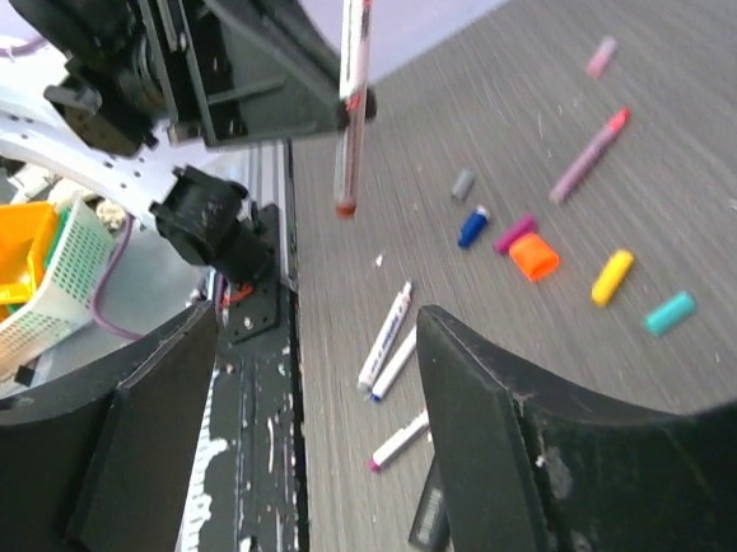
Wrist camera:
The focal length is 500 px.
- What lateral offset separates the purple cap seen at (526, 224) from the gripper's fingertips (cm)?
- right by 17.4 centimeters
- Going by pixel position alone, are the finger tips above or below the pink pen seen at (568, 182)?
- below
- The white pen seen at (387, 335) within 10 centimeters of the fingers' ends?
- no
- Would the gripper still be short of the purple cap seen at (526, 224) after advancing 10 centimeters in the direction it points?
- yes
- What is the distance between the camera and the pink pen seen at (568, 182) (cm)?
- ~42.7 centimeters
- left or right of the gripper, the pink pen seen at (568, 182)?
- right
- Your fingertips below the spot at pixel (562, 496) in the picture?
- no
